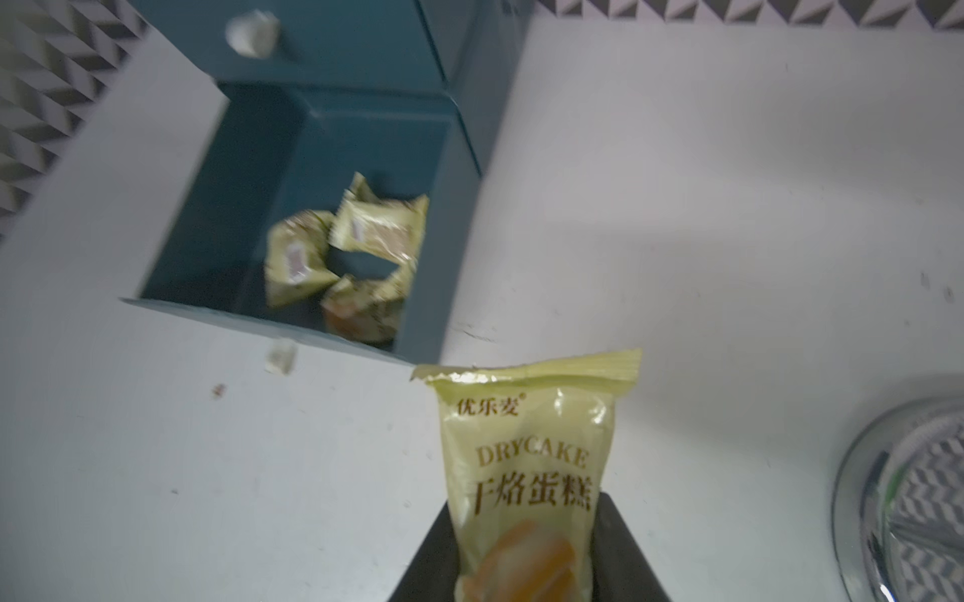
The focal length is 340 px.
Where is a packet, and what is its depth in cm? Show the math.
Pixel: (296, 272)
Edge pixels: (297, 214), (302, 299)
Size in pixels = √((302 − 297)² + (299 − 214)²) = 85 px
Real size ≈ 6.4 cm
Depth = focal length × real size / size in pixels = 340 × 6.4 / 85 = 25.6 cm
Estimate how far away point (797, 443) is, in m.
0.19
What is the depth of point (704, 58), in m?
0.28
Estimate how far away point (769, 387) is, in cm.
19.9
